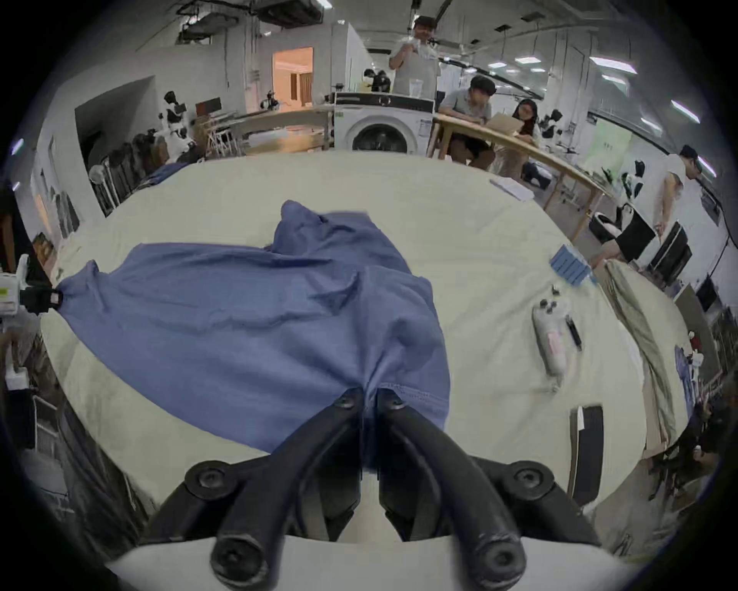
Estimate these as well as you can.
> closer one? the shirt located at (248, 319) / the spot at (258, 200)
The shirt located at (248, 319)
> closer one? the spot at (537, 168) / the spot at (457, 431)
The spot at (457, 431)
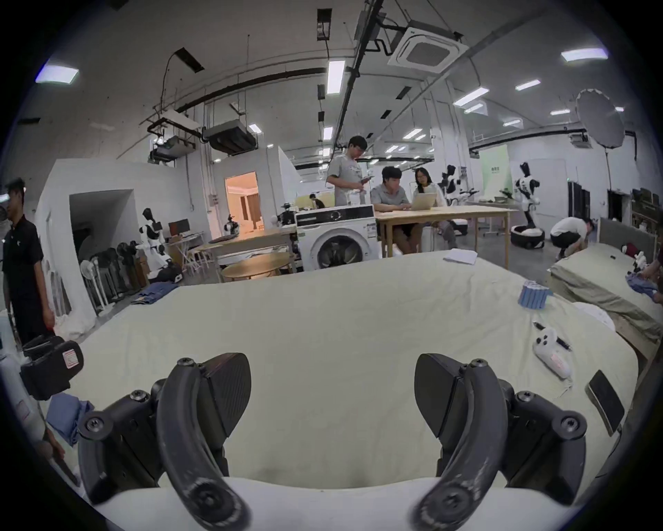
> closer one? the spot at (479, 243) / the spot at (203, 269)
The spot at (479, 243)
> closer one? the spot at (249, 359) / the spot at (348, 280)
The spot at (249, 359)
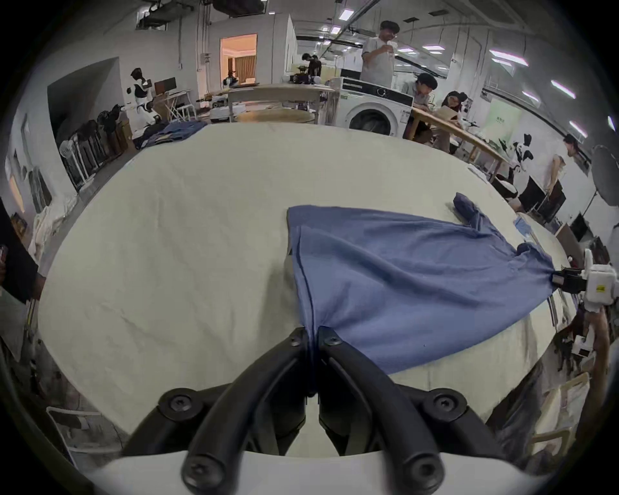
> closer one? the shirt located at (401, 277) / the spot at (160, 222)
The shirt located at (401, 277)
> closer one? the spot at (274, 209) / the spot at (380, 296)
The spot at (380, 296)
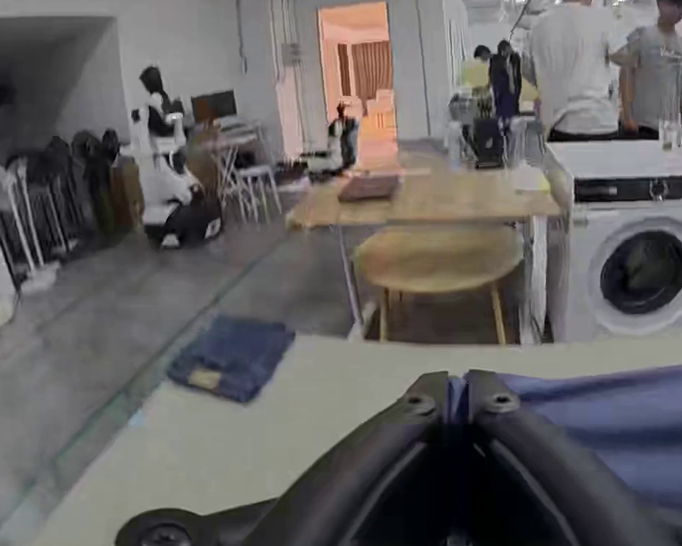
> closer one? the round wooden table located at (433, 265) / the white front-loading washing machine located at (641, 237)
The white front-loading washing machine
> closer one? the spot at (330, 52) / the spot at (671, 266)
The spot at (671, 266)
